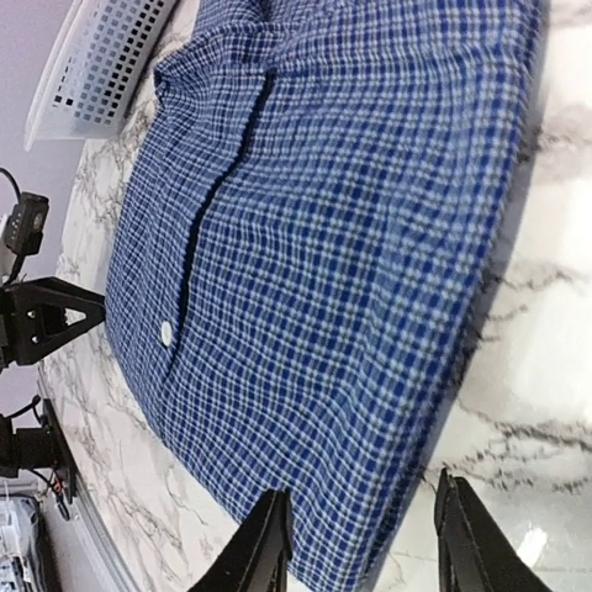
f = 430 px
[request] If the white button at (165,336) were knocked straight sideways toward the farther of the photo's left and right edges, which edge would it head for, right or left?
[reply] right
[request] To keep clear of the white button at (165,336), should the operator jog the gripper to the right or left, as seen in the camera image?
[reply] right
